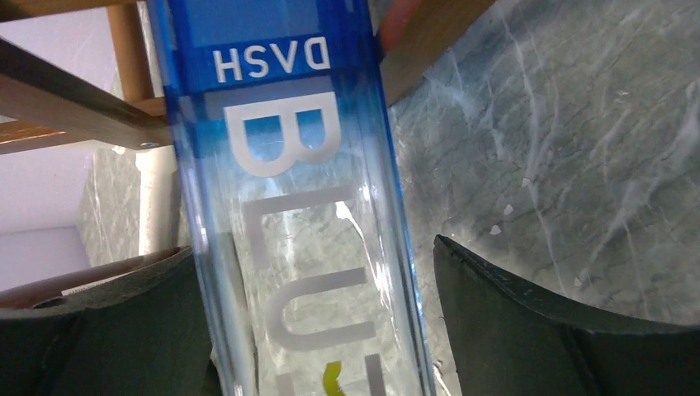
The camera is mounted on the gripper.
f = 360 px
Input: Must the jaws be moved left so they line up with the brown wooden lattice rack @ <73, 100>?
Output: Yes
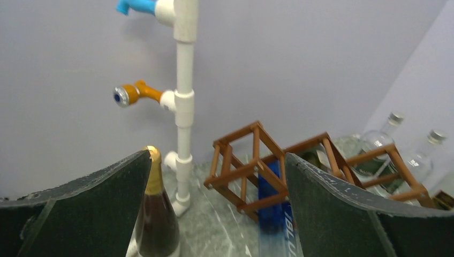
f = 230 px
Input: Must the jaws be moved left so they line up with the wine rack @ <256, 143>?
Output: No
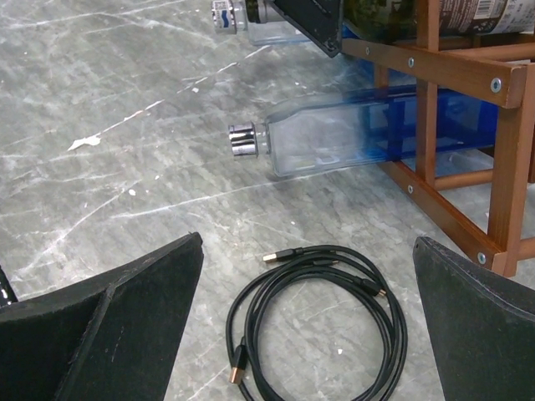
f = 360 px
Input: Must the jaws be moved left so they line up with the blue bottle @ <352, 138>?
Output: No
